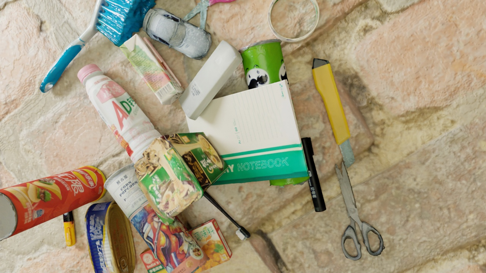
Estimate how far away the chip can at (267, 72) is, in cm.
57.6
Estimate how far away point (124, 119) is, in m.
0.583
